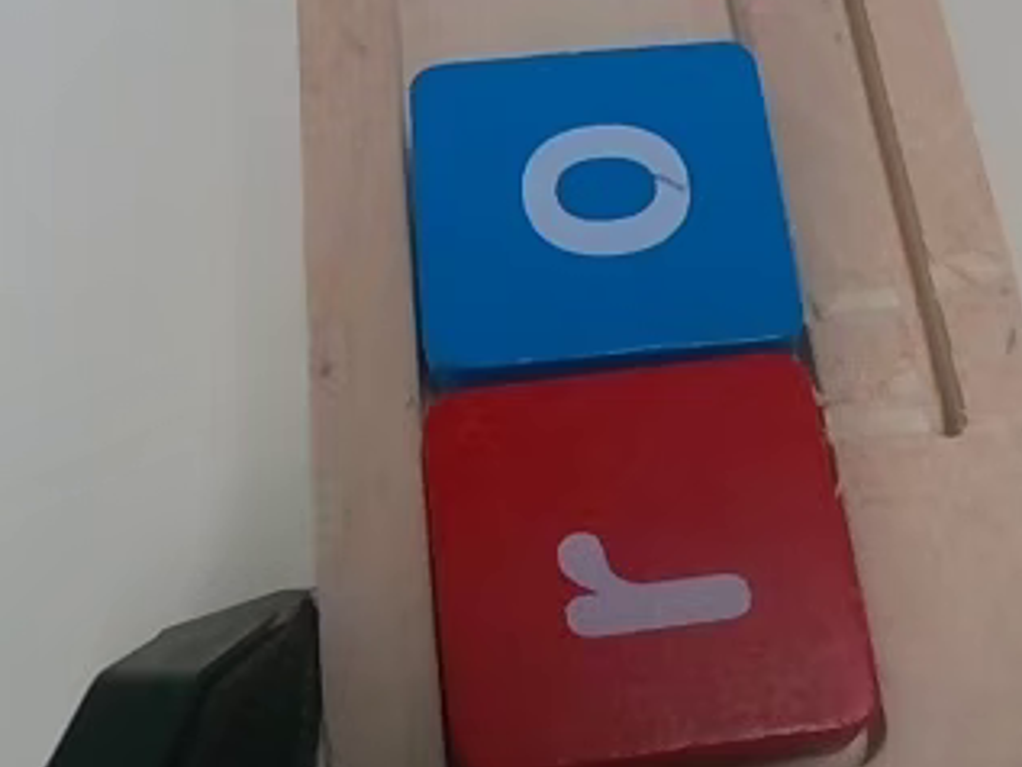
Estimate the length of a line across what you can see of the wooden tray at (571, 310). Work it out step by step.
Real span ≈ 6.1 cm
Opposite edges: (311, 322), (1014, 292)
Span in the image = √((1014 - 311)² + (322 - 292)²) = 704 px
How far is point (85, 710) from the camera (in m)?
0.08
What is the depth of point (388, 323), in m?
0.11
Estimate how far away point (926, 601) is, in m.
0.10
